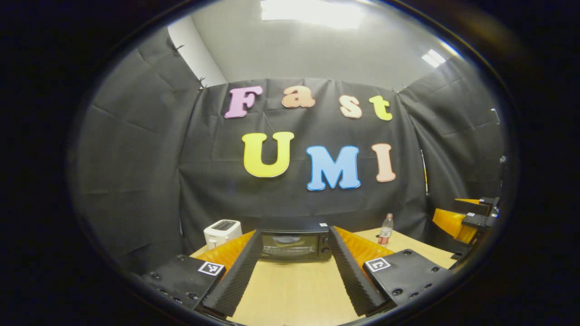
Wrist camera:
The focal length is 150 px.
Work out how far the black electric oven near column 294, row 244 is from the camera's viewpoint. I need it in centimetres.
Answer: about 54 centimetres
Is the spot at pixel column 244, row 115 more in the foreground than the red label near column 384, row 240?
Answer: nope
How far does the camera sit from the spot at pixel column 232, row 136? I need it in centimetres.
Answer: about 97 centimetres
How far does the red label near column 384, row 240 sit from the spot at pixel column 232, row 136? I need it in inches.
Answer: about 48 inches
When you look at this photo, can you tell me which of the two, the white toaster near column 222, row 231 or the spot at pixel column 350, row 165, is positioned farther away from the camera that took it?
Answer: the spot at pixel column 350, row 165
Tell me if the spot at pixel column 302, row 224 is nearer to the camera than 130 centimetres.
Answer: yep
